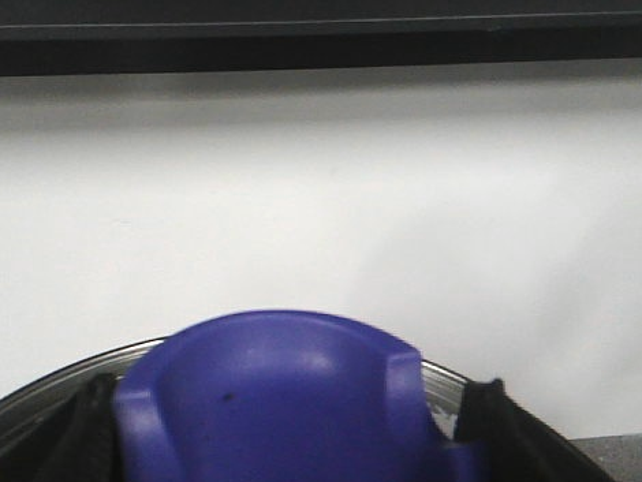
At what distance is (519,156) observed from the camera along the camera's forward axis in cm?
41.6

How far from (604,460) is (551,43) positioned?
0.335m

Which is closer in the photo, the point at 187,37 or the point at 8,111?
the point at 187,37

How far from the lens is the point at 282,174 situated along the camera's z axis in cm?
39.9

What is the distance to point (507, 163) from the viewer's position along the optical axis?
0.417 m

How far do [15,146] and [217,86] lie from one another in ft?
0.382

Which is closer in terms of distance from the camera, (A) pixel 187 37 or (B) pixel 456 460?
(B) pixel 456 460

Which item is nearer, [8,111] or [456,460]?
[456,460]

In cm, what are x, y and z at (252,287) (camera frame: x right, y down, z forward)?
(-4.4, 3.0, 43.2)

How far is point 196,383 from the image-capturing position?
0.371 ft

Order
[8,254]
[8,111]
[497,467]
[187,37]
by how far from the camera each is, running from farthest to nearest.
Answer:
[8,254] → [8,111] → [187,37] → [497,467]

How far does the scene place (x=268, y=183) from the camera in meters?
0.401

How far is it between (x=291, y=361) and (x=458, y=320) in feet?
1.181

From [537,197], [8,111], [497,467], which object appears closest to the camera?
[497,467]

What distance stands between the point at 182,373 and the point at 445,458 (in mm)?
44

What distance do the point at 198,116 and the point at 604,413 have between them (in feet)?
1.229

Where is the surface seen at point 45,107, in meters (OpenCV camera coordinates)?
(-0.149, -0.073, 0.361)

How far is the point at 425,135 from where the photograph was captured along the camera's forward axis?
0.401 m

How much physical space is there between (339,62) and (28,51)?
0.135 metres

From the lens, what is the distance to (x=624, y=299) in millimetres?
475

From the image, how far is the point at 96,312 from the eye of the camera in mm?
424

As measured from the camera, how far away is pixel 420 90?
1.276 feet

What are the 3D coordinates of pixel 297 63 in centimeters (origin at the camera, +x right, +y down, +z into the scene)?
(-1.1, -8.1, 30.5)
